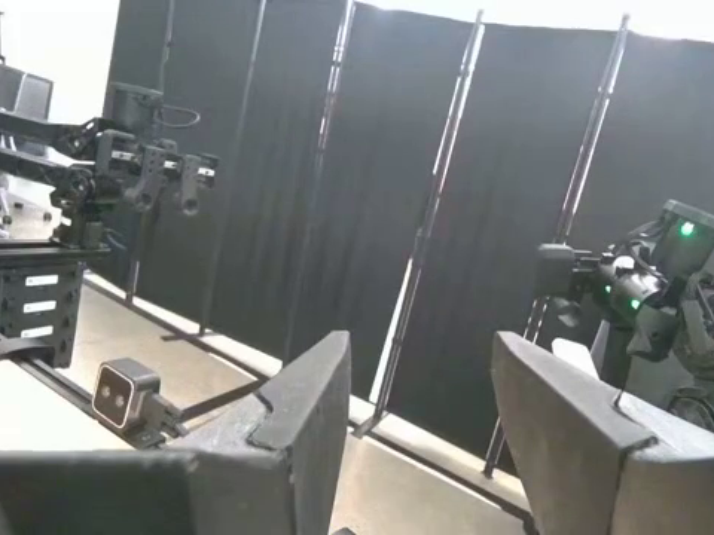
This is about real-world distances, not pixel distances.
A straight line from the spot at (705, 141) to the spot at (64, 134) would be 6.0 feet long.
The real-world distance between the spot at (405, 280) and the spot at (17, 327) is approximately 5.0 feet.
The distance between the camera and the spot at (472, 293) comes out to 6.4 feet.
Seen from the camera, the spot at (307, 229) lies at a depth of 7.4 feet.
